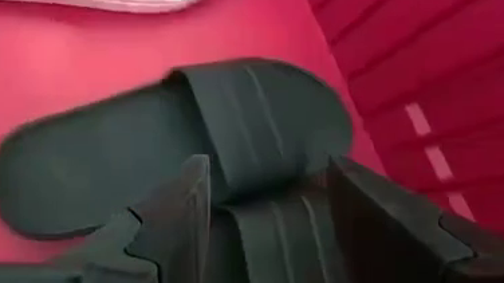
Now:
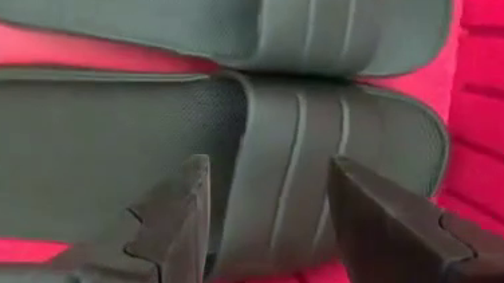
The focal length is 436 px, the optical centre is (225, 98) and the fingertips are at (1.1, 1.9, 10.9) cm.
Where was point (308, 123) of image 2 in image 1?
[284, 220]
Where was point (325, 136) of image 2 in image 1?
[300, 225]
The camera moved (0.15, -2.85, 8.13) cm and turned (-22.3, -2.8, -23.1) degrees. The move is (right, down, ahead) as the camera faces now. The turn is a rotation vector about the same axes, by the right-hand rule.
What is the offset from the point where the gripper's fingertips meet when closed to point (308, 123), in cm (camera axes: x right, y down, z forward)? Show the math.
In image 1: (284, 220)
Lens distortion: small
With the camera's turn undone = (284, 220) rotated by (22.3, 2.8, 23.1) degrees = (285, 69)
Shift in y = 69 − 123 = -54 px
Pixels from centre = 69 − 98 = -29 px
Depth = (focal length × move down − pixels from centre × move ahead) ÷ shift = (436 × (-2.85) − (-29) × 8.13) ÷ (-54) = (-1242.6 − (-235.77)) ÷ (-54) = -1006.83 ÷ (-54) = 18.6 cm
Right of the camera = (x − centre x) × depth ÷ focal length = (308 − 225) × 18.6 ÷ 436 = 3.5 cm
Down from the camera = (y − centre y) × depth ÷ focal length = (123 − 98) × 18.6 ÷ 436 = 1.1 cm
Offset = (right, down, depth) − fingertips = (3.5, 1.1, 18.6) − (1.1, 1.9, 10.9) = (2.4, -0.8, 7.7) cm
Between the fingers? no
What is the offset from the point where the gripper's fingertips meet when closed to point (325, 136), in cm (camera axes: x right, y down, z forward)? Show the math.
In image 1: (300, 225)
Lens distortion: small
With the camera's turn undone = (300, 225) rotated by (22.3, 2.8, 23.1) degrees = (297, 79)
Shift in y = 79 − 136 = -57 px
Pixels from centre = 79 − 98 = -19 px
Depth = (focal length × move down − pixels from centre × move ahead) ÷ shift = (436 × (-2.85) − (-19) × 8.13) ÷ (-57) = (-1242.6 − (-154.47)) ÷ (-57) = -1088.13 ÷ (-57) = 19.1 cm
Right of the camera = (x − centre x) × depth ÷ focal length = (325 − 225) × 19.1 ÷ 436 = 4.4 cm
Down from the camera = (y − centre y) × depth ÷ focal length = (136 − 98) × 19.1 ÷ 436 = 1.7 cm
Offset = (right, down, depth) − fingertips = (4.4, 1.7, 19.1) − (1.1, 1.9, 10.9) = (3.3, -0.2, 8.2) cm
Between the fingers? no
